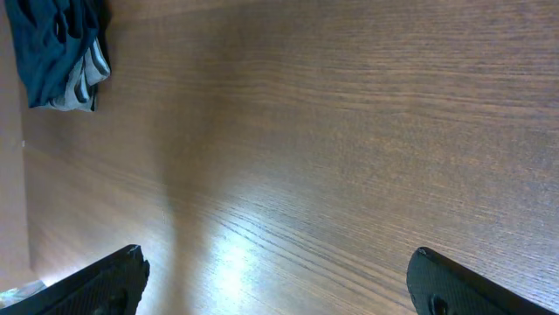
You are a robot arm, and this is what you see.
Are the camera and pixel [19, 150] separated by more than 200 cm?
No.
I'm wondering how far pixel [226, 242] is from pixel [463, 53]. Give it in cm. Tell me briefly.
Close to 31.5 cm.
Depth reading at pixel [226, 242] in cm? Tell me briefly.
It's 36.2 cm away.
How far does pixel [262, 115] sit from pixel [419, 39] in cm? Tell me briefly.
16.5 cm or so.
